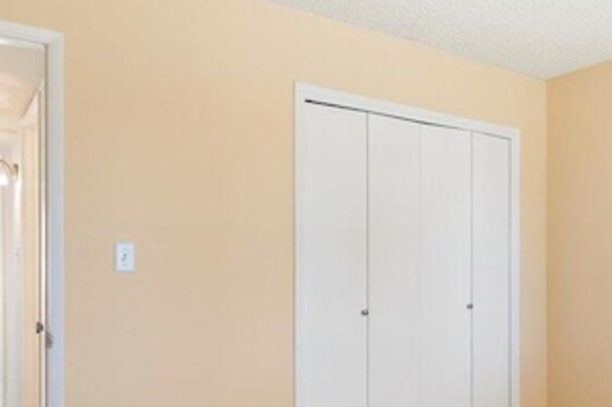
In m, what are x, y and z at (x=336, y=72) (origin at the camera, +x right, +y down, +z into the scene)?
(0.17, -0.65, 3.21)

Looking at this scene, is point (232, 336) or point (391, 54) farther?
point (391, 54)

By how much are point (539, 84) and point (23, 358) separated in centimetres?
376

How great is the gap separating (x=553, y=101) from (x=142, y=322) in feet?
9.68

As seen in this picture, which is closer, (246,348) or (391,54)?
(246,348)

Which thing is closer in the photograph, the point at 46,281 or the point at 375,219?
the point at 46,281

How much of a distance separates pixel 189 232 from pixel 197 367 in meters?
0.59

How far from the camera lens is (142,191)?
8.68ft

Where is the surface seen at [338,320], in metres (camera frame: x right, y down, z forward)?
(0.17, 0.61, 3.10)

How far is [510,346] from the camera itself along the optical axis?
12.2 ft

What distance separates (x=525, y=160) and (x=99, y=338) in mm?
2769

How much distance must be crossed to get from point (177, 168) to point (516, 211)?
219 centimetres

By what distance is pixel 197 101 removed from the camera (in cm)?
281

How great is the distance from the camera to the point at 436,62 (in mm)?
3560

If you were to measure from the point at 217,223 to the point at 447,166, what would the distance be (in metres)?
1.47

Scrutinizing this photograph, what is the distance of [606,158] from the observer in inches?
141

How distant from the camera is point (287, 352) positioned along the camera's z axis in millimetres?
2904

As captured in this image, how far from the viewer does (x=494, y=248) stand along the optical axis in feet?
12.2

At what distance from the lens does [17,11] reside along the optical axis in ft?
8.23

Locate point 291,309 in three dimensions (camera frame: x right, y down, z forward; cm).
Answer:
(-6, 52, 294)

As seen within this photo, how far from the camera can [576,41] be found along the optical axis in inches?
132
